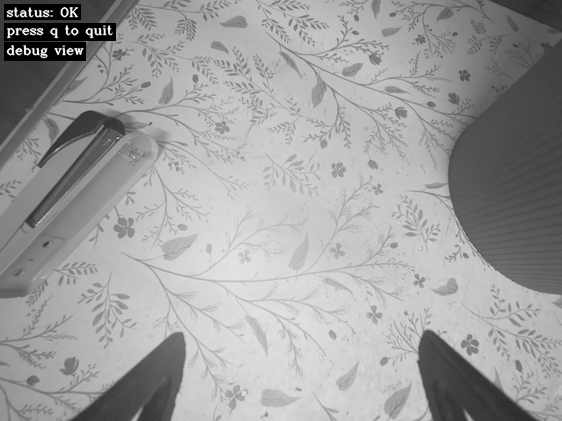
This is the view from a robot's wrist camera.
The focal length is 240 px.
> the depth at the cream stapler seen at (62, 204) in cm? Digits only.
19.6
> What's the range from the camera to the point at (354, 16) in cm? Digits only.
29.9
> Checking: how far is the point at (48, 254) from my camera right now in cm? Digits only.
20.9
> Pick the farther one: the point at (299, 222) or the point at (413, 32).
point at (413, 32)
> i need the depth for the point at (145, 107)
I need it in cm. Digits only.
25.8
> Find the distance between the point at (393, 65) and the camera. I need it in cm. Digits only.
28.1
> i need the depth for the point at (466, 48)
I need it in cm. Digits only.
29.2
